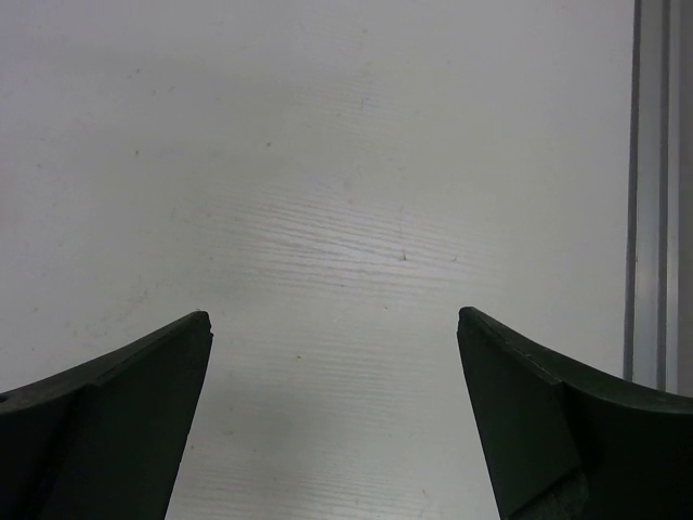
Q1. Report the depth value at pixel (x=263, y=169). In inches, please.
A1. The depth is 11.6in.

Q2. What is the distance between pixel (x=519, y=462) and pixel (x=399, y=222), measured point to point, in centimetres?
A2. About 22.2cm, straight-line.

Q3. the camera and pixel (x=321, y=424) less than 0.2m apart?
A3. no

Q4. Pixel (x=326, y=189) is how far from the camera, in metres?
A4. The camera is 0.301m from pixel (x=326, y=189).

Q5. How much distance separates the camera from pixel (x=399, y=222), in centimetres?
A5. It's 30.6cm away.

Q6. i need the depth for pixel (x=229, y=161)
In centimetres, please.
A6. It's about 29.3cm away.

